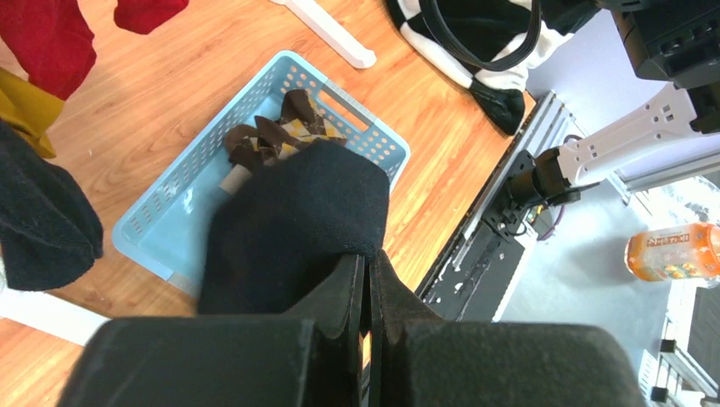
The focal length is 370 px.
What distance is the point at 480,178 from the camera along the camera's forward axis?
2.142 ft

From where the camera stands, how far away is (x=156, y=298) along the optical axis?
0.391 meters

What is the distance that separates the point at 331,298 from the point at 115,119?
1.476 feet

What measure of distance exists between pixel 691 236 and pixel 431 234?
51.3 cm

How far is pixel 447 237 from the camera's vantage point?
585 mm

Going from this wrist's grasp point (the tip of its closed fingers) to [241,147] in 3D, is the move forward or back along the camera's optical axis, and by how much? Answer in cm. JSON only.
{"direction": "forward", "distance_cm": 28.7}

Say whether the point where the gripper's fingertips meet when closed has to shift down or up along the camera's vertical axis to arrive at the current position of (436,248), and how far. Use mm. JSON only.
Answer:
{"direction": "down", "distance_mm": 46}

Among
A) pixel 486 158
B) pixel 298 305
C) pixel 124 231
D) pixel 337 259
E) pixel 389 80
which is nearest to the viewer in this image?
pixel 298 305

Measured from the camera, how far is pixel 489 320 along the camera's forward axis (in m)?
0.574

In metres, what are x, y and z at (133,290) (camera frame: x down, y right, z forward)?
(0.088, -0.246, 0.384)

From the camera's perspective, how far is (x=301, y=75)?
46.2 centimetres

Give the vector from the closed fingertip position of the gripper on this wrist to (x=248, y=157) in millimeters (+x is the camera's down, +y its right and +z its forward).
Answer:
(-77, -137, 278)

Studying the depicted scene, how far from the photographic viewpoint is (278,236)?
0.140 meters

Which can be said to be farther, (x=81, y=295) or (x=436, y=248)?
(x=436, y=248)

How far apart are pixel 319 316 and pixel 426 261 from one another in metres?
0.492

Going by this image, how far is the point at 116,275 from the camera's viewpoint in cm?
38.0

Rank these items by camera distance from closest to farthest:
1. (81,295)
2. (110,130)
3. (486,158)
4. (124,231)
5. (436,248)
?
(124,231)
(81,295)
(110,130)
(436,248)
(486,158)

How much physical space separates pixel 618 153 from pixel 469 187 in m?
0.224

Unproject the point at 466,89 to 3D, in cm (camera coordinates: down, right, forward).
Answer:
(-22.5, 19.1, 69.9)

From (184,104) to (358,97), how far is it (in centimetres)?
25.3

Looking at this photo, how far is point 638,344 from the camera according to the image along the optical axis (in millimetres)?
721

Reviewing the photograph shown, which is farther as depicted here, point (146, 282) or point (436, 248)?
point (436, 248)

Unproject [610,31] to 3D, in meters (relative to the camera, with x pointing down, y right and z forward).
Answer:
(-0.337, 0.468, 0.694)

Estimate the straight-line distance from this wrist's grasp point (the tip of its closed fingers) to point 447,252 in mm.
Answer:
450

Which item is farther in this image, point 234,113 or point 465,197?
point 465,197

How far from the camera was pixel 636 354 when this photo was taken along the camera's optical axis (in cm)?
71.0

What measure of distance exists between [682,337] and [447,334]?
105.8 centimetres
